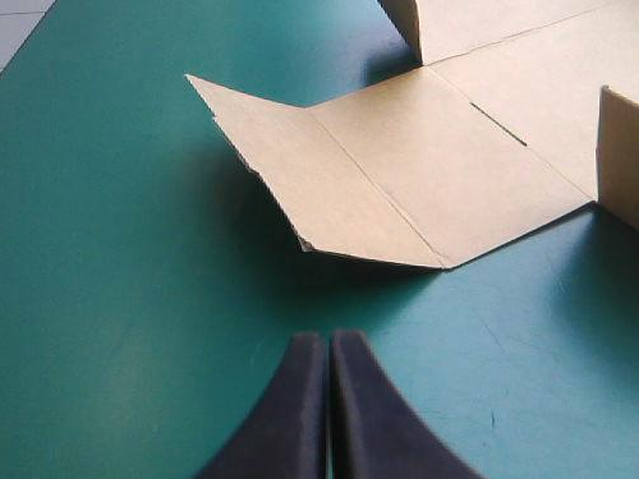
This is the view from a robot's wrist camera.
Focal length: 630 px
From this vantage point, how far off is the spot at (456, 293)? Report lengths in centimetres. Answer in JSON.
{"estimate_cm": 33.3}

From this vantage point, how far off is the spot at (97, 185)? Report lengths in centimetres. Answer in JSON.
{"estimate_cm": 41.3}

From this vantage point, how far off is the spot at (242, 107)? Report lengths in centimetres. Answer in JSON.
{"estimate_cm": 38.6}

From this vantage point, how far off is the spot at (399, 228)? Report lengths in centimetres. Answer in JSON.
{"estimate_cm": 36.0}

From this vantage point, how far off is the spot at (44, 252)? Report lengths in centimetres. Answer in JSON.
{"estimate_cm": 37.4}

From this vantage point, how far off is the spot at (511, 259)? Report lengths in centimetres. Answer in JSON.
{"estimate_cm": 34.6}

